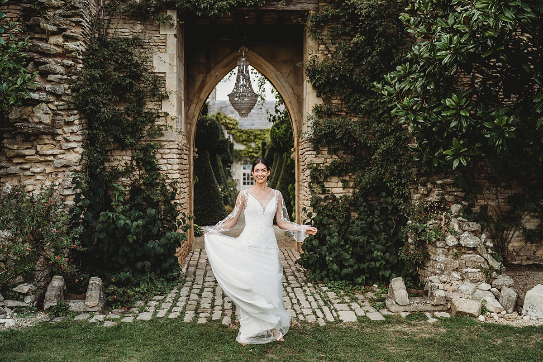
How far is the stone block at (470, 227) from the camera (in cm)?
523.8
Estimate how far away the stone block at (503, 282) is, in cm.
491.8
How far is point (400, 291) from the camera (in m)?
4.895
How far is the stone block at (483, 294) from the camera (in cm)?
474.6
